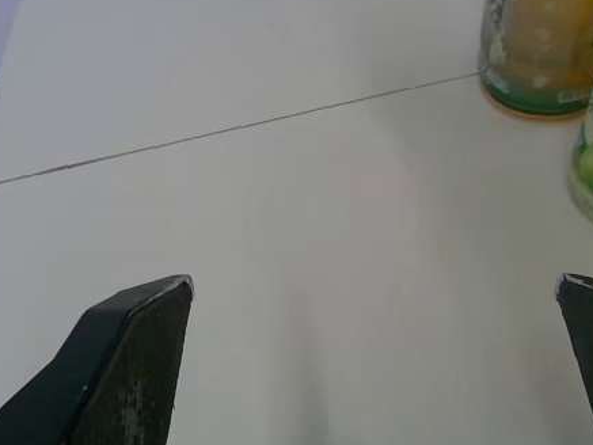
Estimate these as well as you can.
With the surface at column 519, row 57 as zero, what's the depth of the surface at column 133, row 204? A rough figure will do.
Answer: 3 cm
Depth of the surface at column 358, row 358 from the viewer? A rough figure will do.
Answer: 19 cm
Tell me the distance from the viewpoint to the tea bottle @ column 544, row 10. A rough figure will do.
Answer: 20 cm
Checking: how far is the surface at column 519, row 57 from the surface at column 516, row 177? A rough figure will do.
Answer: 5 cm
